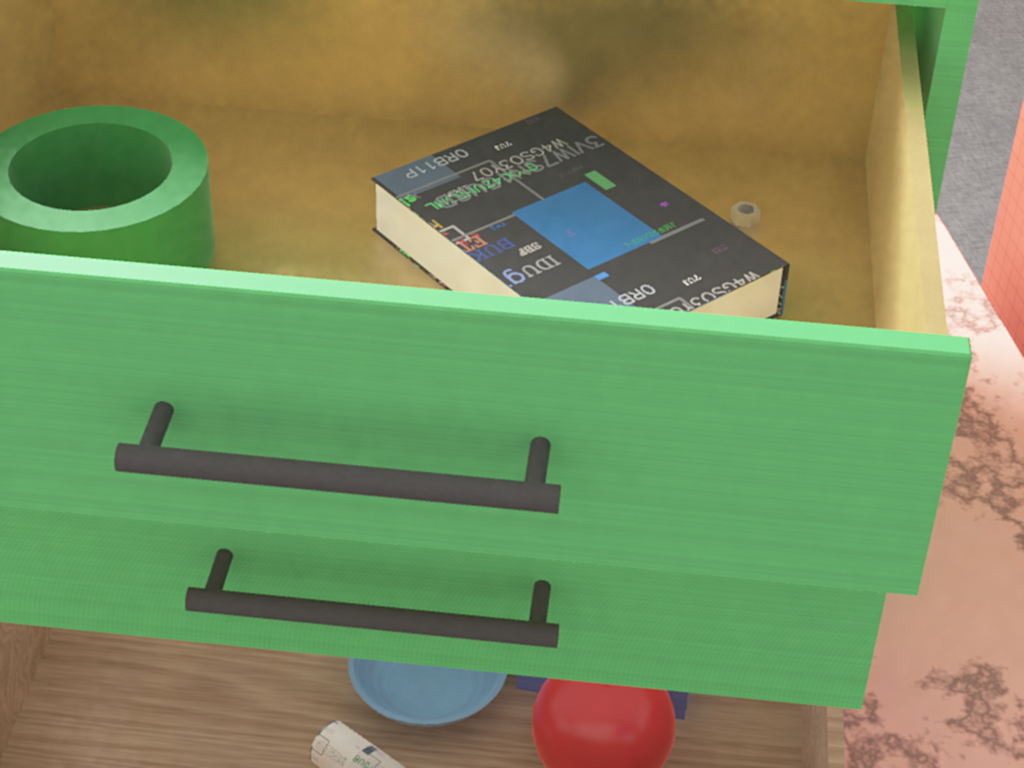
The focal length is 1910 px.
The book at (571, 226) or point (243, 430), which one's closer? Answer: Between point (243, 430) and the book at (571, 226), the one closer to the camera is point (243, 430).
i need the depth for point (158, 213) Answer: From the viewpoint of this photo, point (158, 213) is 86.6 cm away.
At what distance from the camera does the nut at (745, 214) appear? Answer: From the viewpoint of this photo, the nut at (745, 214) is 95.3 cm away.
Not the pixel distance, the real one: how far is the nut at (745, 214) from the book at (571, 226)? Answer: Measured point to point, the nut at (745, 214) and the book at (571, 226) are 10.5 cm apart.
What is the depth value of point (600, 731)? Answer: The picture puts point (600, 731) at a depth of 98.4 cm.
